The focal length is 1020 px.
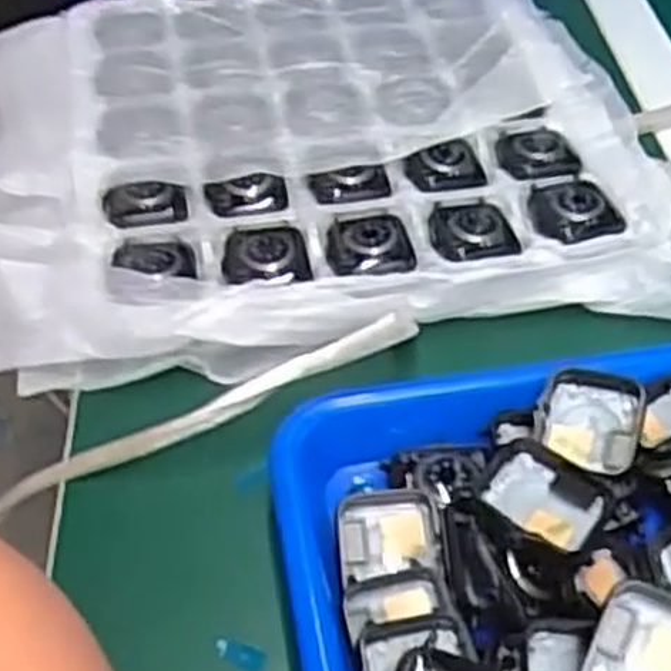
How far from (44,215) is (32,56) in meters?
0.159

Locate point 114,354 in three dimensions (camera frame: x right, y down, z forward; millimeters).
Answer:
(-92, 8, 431)

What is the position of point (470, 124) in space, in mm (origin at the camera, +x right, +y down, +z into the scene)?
(71, -111, 536)

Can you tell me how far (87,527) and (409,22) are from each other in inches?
14.38

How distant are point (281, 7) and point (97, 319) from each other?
291mm

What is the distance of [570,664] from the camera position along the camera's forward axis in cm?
31.5

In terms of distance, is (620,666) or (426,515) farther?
(426,515)

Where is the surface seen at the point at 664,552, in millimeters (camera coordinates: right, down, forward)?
(109, 72, 338)

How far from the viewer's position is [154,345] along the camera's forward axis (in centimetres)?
43.0

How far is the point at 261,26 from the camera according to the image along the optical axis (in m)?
0.623

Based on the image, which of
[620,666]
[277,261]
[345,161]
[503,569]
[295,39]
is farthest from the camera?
[295,39]

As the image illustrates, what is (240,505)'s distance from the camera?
411 millimetres

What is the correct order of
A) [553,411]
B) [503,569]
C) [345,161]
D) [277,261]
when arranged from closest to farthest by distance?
[503,569], [553,411], [277,261], [345,161]

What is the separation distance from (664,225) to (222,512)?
0.241 m

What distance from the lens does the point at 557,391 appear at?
385mm

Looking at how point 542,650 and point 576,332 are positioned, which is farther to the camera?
point 576,332

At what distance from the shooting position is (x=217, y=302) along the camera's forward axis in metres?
0.441

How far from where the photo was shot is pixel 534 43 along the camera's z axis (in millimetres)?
573

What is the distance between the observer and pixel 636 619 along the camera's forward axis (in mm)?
314

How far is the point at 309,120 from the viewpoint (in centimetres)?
54.5

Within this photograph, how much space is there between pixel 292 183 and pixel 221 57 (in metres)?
0.121

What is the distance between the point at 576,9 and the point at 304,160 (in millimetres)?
319

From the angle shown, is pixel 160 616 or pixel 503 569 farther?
pixel 160 616
